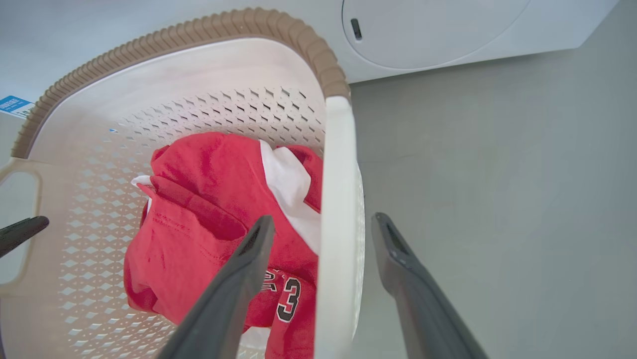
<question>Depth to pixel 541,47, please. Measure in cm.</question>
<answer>It's roughly 20.0 centimetres from the lens.</answer>
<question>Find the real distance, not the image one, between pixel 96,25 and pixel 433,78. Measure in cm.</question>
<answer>The distance is about 33.0 centimetres.</answer>
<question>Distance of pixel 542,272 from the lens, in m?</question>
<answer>0.178 metres.</answer>
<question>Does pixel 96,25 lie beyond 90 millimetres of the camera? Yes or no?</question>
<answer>Yes</answer>
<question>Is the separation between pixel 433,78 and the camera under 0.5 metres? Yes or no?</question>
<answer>Yes</answer>
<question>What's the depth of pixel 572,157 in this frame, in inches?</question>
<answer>7.2 inches, roughly.</answer>
